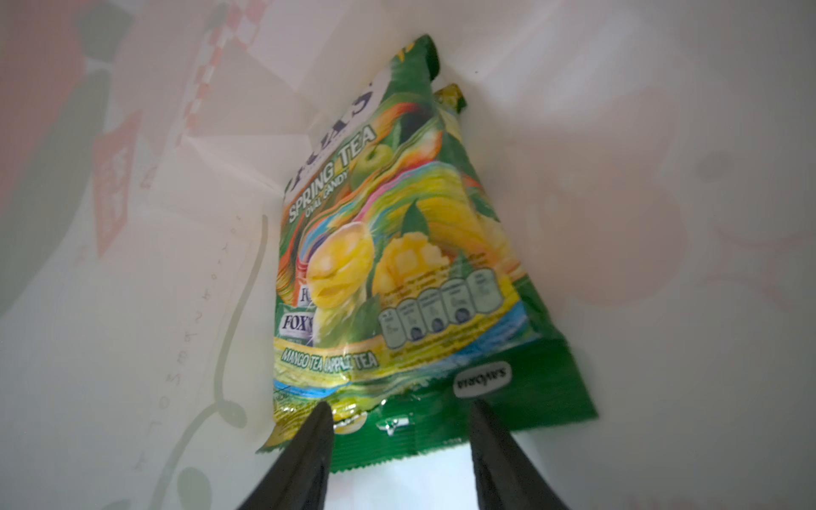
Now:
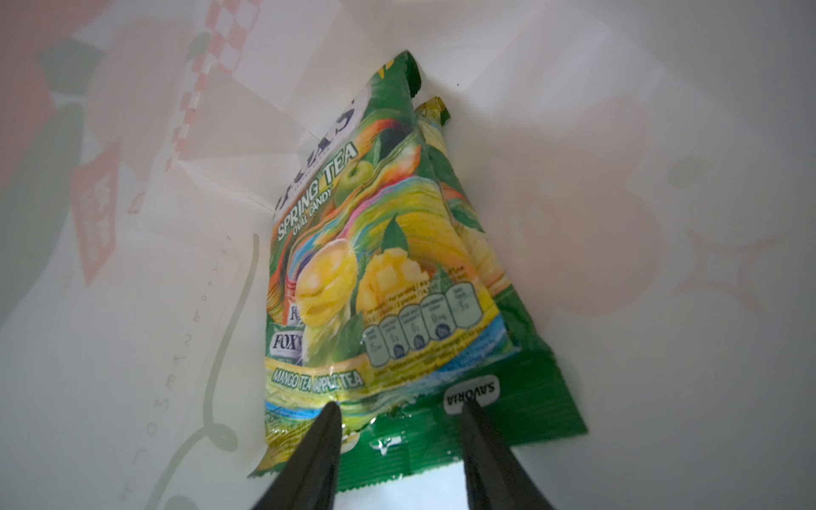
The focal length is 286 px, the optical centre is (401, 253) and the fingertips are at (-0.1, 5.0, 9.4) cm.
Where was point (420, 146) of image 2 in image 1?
[441, 132]
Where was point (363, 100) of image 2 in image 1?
[382, 82]
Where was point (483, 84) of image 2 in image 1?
[501, 74]
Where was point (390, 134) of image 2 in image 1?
[411, 118]
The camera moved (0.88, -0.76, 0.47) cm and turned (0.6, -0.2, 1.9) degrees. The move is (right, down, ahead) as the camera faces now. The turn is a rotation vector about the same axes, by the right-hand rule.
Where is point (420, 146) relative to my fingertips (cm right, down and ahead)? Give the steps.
In image 1: (441, 132)
Lens distortion: small
With the camera's turn undone = (441, 132) rotated by (-0.6, 0.2, -1.9) degrees = (438, 134)
Shift in x = 438 − 420 = 18 px
Pixels from centre = 438 − 401 = 37 px
Depth = (focal length × move right − pixels from centre × move ahead) / shift = (286 × 0.88 − 37 × 0.47) / 18 = (251.68 − 17.39) / 18 = 234.29 / 18 = 13.0 cm
Right of the camera ≈ 0.9 cm
Down from the camera ≈ -4.6 cm
Offset = (right, down, depth) − fingertips = (0.9, -4.6, 13.0) − (-0.1, 5.0, 9.4) = (1.0, -9.6, 3.6) cm
Between the fingers? no
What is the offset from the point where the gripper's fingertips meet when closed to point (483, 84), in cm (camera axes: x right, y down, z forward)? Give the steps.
In image 1: (501, 74)
Lens distortion: small
With the camera's turn undone = (501, 74) rotated by (-0.6, 0.2, -1.9) degrees = (496, 75)
Shift in x = 496 − 483 = 13 px
Pixels from centre = 496 − 401 = 95 px
Depth = (focal length × move right − pixels from centre × move ahead) / shift = (286 × 0.88 − 95 × 0.47) / 13 = (251.68 − 44.65) / 13 = 207.03 / 13 = 15.9 cm
Right of the camera ≈ 4.5 cm
Down from the camera ≈ -8.8 cm
Offset = (right, down, depth) − fingertips = (4.5, -8.8, 15.9) − (-0.1, 5.0, 9.4) = (4.6, -13.8, 6.5) cm
Between the fingers? no
